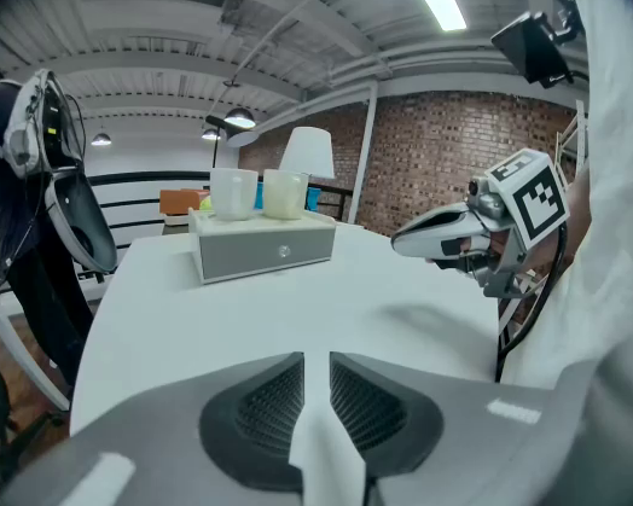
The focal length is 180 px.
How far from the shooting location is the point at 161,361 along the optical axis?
0.104m

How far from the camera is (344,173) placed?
2744 mm

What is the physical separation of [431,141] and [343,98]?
168.8cm

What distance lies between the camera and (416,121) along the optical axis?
1.808 metres

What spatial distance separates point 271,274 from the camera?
0.908 feet

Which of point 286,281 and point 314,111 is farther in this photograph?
point 314,111

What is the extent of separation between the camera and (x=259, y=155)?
4.700 metres

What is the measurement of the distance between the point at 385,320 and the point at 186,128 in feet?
20.207

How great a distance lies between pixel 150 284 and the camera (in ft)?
0.629

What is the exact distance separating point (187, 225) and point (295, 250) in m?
0.447

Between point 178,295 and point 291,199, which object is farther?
point 291,199

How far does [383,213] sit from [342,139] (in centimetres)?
142.5

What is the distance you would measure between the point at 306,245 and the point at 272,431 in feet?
0.886

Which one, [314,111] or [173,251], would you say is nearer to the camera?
[173,251]

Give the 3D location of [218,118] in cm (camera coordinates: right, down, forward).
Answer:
(-48.4, -67.4, 73.6)

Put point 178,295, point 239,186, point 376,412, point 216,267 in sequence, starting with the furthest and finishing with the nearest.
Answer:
point 239,186, point 216,267, point 178,295, point 376,412

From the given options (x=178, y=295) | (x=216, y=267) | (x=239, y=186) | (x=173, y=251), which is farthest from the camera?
(x=173, y=251)

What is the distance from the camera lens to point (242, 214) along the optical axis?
0.283m

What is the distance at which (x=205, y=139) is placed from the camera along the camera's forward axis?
4.252m

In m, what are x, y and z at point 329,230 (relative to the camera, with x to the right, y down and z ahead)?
(0.024, -0.043, 0.340)

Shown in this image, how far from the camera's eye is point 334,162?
2867 mm

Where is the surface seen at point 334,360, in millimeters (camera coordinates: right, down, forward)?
(10, 62, 96)

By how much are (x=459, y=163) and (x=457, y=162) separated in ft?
0.097
